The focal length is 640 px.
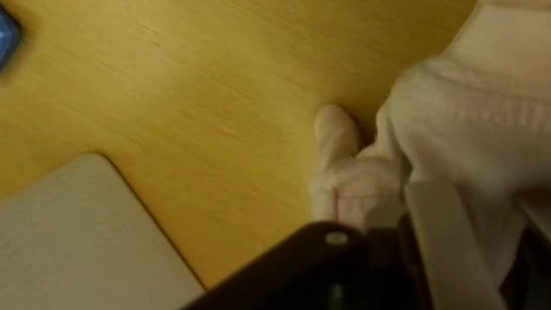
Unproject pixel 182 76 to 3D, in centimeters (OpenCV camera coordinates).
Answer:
(-6.3, -5.4, 44.1)

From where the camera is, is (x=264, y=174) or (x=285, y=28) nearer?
(x=285, y=28)

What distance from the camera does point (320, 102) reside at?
40.5cm

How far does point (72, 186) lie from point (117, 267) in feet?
0.216

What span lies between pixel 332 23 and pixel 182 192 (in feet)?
0.600

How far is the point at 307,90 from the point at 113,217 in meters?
0.182

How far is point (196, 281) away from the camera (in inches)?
20.31

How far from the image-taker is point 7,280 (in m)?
0.411

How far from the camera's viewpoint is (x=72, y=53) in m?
0.471

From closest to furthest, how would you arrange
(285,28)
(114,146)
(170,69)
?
(285,28), (170,69), (114,146)

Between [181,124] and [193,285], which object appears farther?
[193,285]

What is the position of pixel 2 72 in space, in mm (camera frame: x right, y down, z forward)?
(-208, -64, 509)

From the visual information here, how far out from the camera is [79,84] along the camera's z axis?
0.482 metres

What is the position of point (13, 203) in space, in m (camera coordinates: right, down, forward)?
(-0.170, 0.031, 0.440)

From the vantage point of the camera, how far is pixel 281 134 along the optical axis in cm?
42.6

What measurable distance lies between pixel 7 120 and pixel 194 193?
170mm

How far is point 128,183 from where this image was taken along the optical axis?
506mm

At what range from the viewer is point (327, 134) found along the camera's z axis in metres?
0.391

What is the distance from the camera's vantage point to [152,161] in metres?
0.485

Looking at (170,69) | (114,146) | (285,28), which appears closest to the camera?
(285,28)

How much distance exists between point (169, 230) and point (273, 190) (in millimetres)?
104

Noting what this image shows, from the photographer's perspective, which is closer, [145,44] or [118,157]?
[145,44]

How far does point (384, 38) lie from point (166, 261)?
0.249 m
